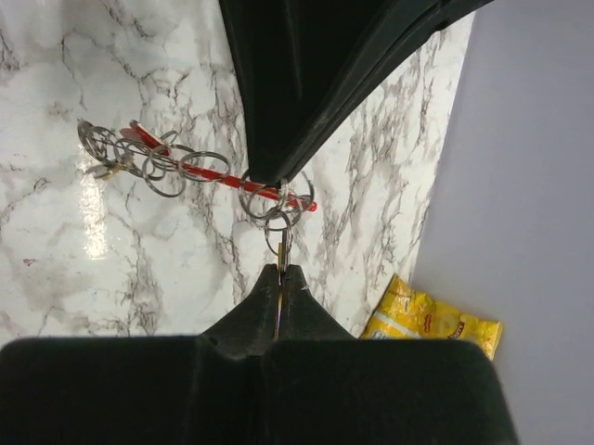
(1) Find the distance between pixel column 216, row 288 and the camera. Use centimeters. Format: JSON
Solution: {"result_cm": 44.0}
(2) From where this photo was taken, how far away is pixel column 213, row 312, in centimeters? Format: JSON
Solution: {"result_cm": 44.9}
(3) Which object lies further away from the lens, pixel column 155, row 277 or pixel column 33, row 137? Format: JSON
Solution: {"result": "pixel column 155, row 277"}
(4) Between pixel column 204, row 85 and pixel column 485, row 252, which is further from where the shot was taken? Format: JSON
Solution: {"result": "pixel column 485, row 252"}
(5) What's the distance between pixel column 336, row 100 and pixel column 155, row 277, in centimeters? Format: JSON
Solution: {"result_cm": 32.9}
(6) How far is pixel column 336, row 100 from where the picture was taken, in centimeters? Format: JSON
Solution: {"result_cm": 11.9}
